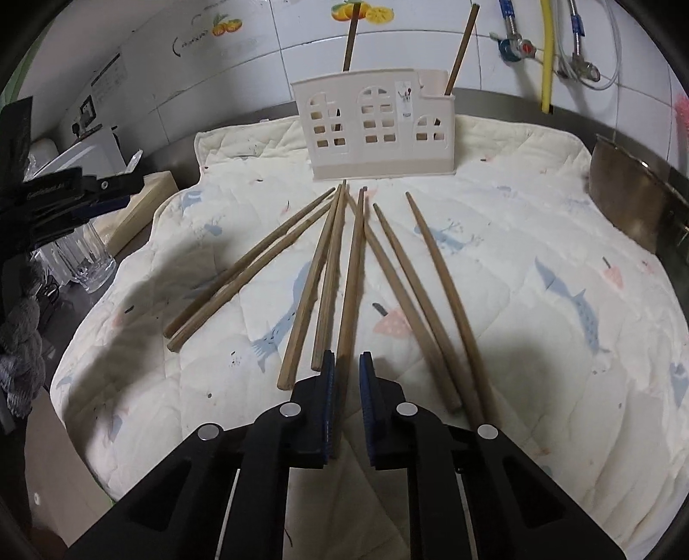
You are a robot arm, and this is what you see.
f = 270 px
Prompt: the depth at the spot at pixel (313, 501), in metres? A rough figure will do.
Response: 0.09m or so.

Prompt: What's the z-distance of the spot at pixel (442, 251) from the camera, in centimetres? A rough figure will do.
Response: Approximately 20cm.

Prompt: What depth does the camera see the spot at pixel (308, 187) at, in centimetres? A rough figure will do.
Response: 33cm or so.

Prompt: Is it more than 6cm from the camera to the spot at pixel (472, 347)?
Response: yes

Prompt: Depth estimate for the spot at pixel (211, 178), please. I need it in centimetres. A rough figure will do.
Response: About 42cm from the camera.

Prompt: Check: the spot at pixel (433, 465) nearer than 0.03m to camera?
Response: no

